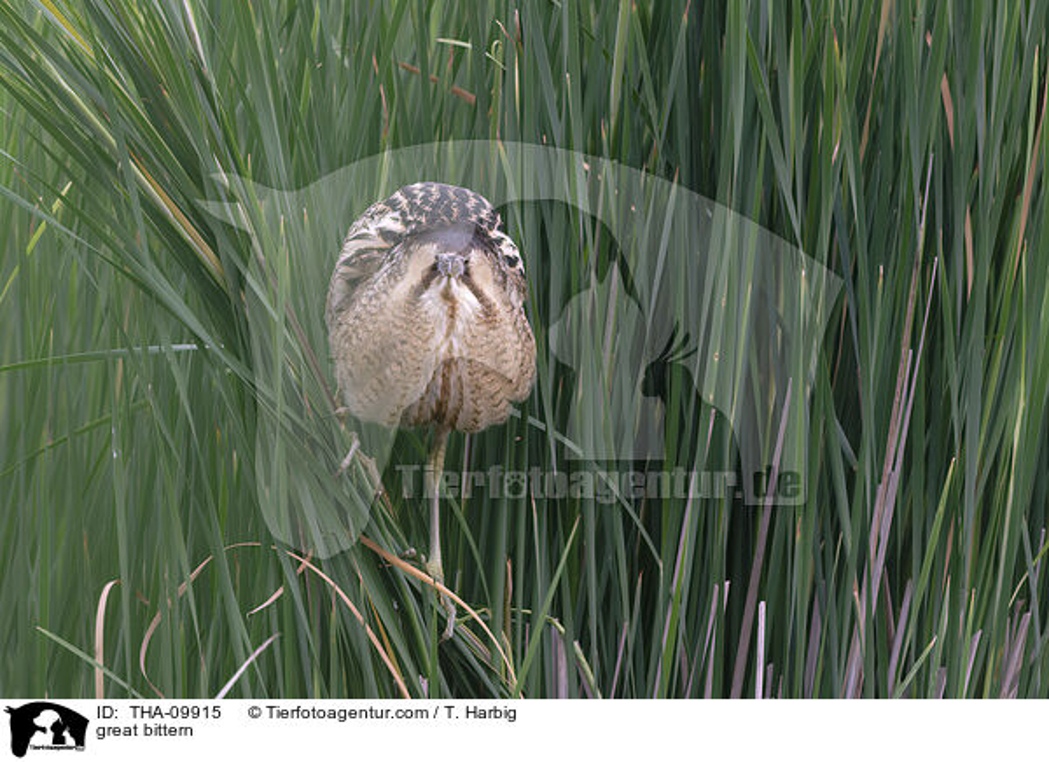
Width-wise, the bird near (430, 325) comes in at 17 cm.
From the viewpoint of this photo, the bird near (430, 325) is 98 cm away.
